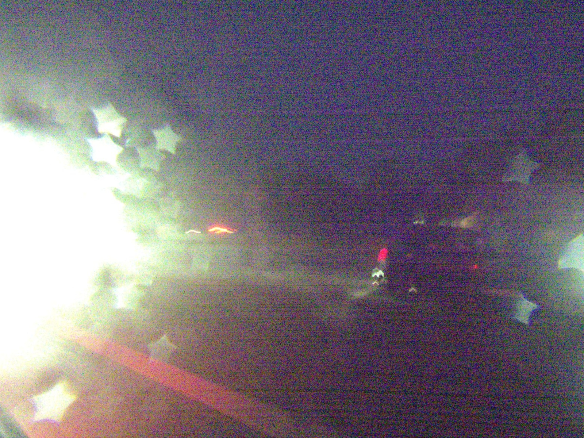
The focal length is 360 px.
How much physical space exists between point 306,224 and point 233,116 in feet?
181

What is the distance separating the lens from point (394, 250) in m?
6.78

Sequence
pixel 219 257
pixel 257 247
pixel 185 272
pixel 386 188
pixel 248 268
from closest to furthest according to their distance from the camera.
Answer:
pixel 185 272
pixel 248 268
pixel 219 257
pixel 257 247
pixel 386 188

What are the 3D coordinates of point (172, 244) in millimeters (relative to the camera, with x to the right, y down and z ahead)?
(-8039, 1657, 24018)

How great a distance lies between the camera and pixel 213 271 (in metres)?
10.8

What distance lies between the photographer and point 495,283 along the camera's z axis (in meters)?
6.09

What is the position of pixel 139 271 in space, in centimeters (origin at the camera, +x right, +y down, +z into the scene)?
(-482, 160, 1130)

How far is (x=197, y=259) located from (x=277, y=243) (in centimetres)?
513

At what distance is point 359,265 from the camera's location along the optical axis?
7.15m

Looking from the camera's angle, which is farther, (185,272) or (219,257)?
(219,257)

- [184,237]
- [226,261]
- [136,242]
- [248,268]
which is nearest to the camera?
[248,268]

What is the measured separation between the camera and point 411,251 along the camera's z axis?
21.6ft

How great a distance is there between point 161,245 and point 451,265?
70.8 feet

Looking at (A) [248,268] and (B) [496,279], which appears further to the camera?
(A) [248,268]

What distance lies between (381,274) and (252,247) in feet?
43.6

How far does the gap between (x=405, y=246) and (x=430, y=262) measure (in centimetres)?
54

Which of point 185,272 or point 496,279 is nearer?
point 496,279

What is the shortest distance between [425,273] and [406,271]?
1.13 ft

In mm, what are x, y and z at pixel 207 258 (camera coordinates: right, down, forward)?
(-3557, 1616, 15099)

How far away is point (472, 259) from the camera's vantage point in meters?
5.91

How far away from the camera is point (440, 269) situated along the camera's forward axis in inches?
245

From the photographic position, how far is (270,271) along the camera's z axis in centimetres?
1065

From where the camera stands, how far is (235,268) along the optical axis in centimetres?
1122
